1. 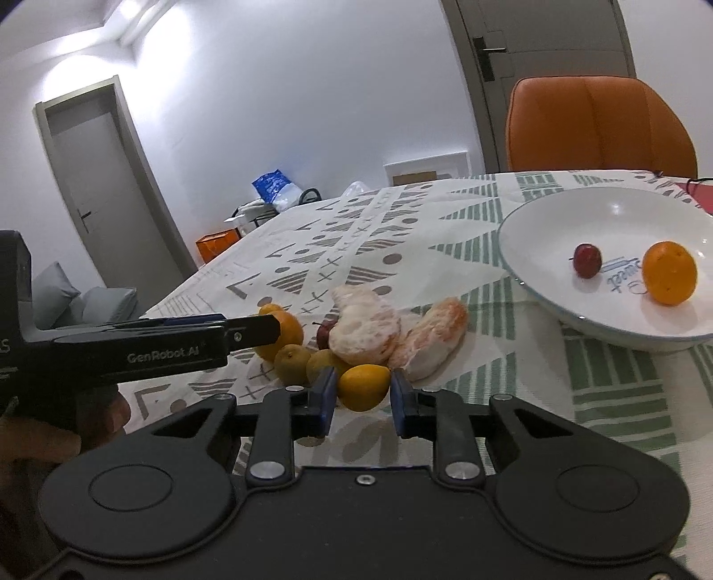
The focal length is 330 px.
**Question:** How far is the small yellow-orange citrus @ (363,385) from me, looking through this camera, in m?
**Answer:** Approximately 0.123 meters.

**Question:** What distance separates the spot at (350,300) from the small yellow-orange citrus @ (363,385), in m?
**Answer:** Around 0.122 meters.

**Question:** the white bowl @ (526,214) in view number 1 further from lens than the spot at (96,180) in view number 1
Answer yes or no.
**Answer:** no

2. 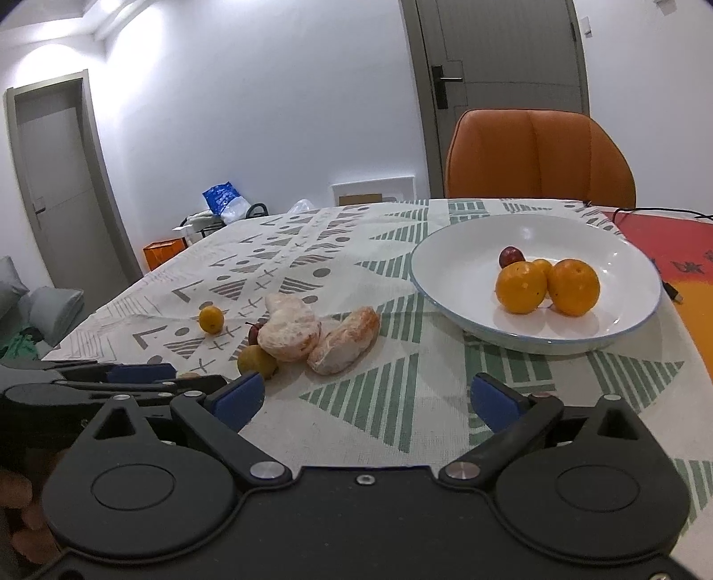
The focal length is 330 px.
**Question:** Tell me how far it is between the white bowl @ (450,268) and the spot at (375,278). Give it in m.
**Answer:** The distance is about 0.074 meters.

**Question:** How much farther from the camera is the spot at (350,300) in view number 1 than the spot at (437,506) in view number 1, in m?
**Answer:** 0.193 meters.

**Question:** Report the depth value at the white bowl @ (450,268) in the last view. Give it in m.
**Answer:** That's 0.283 meters.

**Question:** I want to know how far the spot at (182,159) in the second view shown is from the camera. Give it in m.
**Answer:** Roughly 1.912 meters from the viewpoint.

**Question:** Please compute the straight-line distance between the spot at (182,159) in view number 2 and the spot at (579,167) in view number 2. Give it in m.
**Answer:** Just about 2.282 meters.

